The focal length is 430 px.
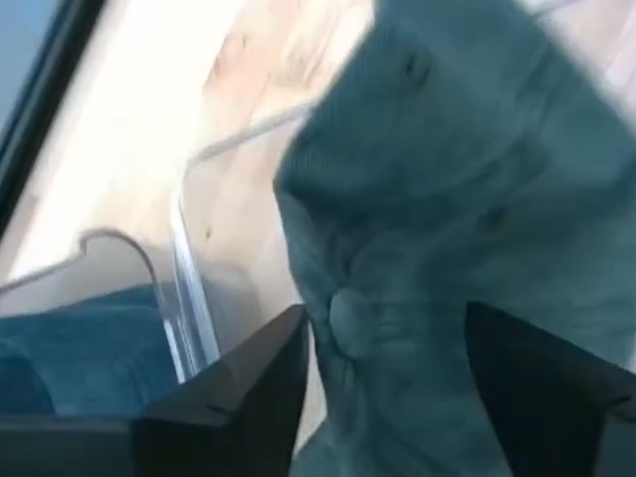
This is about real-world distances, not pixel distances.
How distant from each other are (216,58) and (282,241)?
0.467 feet

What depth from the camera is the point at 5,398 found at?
0.618 ft

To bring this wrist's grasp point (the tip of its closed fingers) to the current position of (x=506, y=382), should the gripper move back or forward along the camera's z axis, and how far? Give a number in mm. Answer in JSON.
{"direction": "back", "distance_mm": 28}

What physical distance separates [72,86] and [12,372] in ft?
0.79

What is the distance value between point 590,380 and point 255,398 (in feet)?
0.16

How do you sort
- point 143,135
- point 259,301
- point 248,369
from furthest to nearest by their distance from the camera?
point 143,135 → point 259,301 → point 248,369

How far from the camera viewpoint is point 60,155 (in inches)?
13.62

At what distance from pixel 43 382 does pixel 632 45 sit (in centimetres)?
35.0

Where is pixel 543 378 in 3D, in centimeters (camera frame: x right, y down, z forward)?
(3.7, 2.3, 6.8)

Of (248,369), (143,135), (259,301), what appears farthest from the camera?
(143,135)

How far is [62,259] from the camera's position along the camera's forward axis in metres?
0.34

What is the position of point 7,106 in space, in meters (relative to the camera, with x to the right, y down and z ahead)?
(-0.244, -0.104, 0.351)

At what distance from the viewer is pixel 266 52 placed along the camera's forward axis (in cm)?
30.0

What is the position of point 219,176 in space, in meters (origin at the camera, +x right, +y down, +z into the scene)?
(-0.068, -0.043, 0.303)

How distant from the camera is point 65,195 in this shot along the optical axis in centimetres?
34.1

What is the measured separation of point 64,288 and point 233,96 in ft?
0.64

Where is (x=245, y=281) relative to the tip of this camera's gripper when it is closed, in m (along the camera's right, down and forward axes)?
(-0.064, 0.009, 0.181)

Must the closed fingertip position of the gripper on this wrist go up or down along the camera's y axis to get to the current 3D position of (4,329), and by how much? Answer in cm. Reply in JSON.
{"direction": "down", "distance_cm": 2.4}

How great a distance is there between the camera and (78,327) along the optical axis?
0.721 ft

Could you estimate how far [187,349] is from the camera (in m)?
0.19

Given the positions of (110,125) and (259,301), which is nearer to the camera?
(259,301)

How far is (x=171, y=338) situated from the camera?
0.615ft

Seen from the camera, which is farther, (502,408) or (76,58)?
(76,58)

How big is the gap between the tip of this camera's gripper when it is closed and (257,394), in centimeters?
5.0

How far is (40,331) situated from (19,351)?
1.2 centimetres

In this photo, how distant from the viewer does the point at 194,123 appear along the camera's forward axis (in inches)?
12.30
